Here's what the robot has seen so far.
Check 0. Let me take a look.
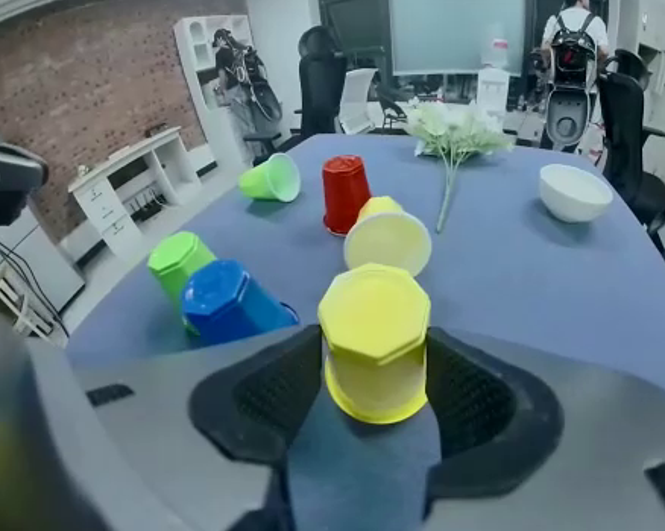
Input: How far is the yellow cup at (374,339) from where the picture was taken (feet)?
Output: 0.3 feet.
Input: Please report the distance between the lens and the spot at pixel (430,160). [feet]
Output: 1.2 feet.
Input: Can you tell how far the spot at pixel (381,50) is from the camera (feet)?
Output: 6.9 feet.
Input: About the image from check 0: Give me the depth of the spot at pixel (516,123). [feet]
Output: 5.4 feet.
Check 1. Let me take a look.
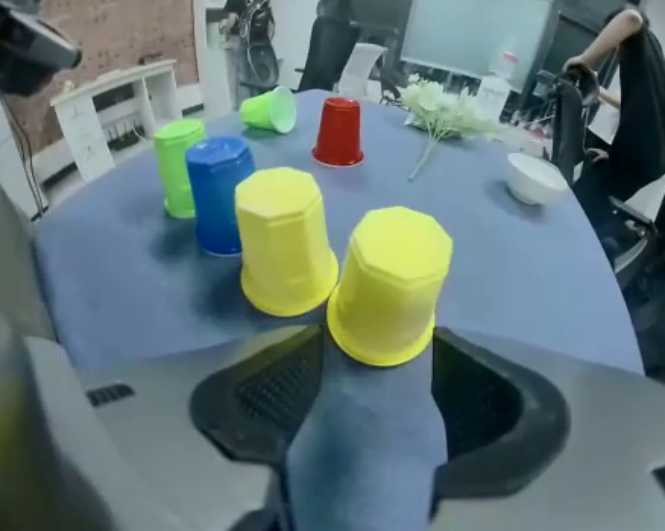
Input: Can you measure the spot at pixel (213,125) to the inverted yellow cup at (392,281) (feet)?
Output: 1.5 feet.
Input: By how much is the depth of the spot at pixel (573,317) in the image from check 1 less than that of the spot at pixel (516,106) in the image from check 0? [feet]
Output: 4.9 feet.
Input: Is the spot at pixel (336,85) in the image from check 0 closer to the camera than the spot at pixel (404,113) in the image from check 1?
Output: No.
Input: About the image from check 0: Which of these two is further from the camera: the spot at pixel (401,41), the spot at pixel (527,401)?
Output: The spot at pixel (401,41).
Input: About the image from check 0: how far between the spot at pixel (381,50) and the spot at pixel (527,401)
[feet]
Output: 11.4 feet.
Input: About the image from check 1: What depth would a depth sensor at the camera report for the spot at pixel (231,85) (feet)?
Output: 7.1 feet.
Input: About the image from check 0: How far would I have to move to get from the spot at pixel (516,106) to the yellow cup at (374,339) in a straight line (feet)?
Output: 10.2 feet.
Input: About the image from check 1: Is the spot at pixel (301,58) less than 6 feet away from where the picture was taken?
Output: No.
